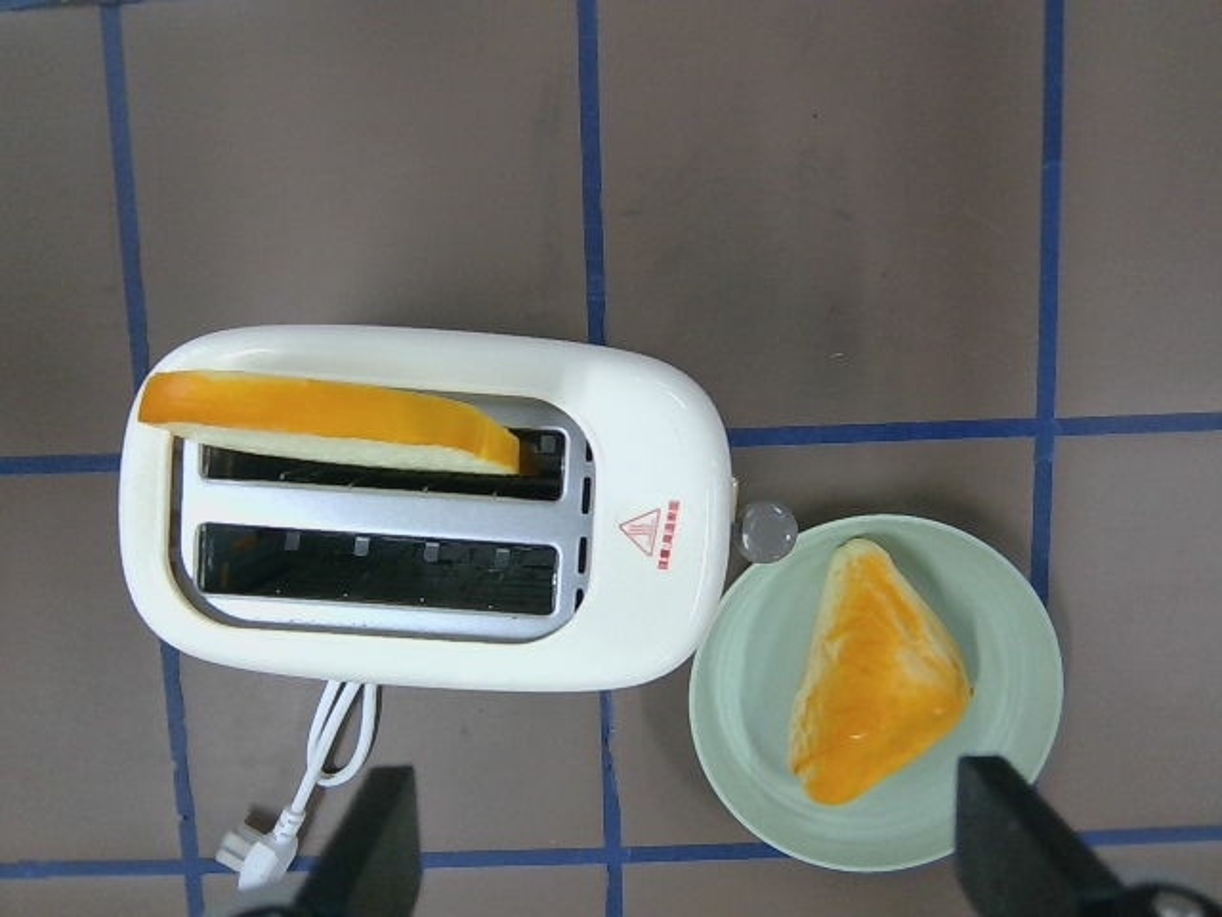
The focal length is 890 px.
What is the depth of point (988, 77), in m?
0.454
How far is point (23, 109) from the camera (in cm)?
45.9
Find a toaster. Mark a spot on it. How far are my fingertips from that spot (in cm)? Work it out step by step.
Where the fingertips would meet: pixel (680, 778), depth ≈ 16.0 cm
Toaster: pixel (569, 574), depth ≈ 32.2 cm
Forward = object depth − fingertip depth = 32.2 − 16.0 = 16.2 cm
Right of the fingertips ≈ -2.8 cm
Down from the fingertips ≈ -1.6 cm
Total distance = √(forward² + right² + down²) = √(16.2² + (-2.8)² + (-1.6)²) = 16.5 cm
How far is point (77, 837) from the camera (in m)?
0.516
